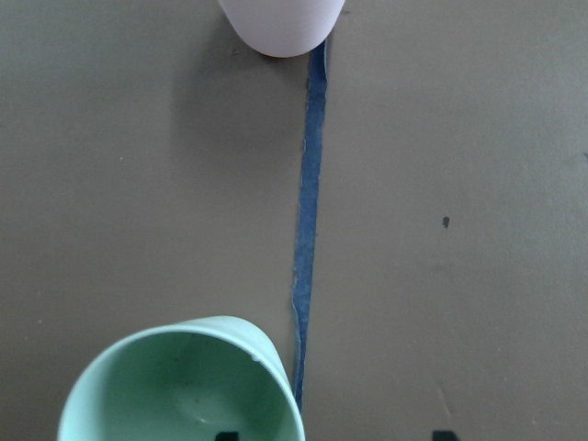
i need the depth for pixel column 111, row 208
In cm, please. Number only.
21.8
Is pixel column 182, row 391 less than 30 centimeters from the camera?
yes
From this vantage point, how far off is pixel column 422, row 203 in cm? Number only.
21.9
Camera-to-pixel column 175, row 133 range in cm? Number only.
22.1
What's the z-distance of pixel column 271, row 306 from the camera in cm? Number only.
21.5
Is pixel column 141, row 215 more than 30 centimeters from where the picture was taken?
no
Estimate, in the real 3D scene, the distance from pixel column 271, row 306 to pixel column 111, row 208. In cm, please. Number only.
9.6
